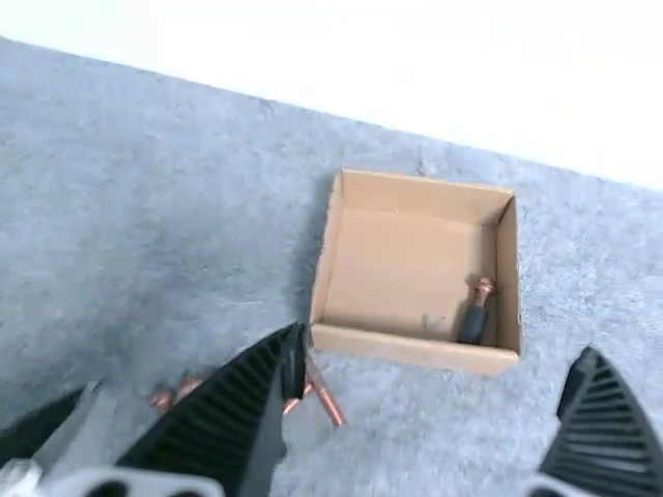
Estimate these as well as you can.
| nearest to cam (pixel x=40, y=31|pixel x=253, y=215) | pixel x=253, y=215 |
| camera depth of pixel x=628, y=125 (millimetres) | 440 |
| camera range to pixel x=258, y=322 (millimetres) | 399 |
| distance from camera to pixel x=253, y=257 (millimetres) | 432 |
